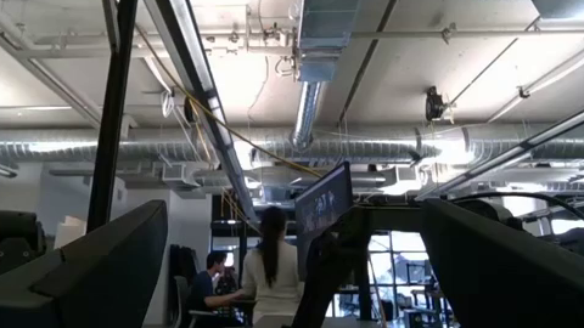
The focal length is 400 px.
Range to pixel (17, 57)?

2.601m

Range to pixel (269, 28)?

2.628m

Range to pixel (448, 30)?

2.662m

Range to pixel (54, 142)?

3.849m

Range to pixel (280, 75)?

3.177m

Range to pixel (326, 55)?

2.413m

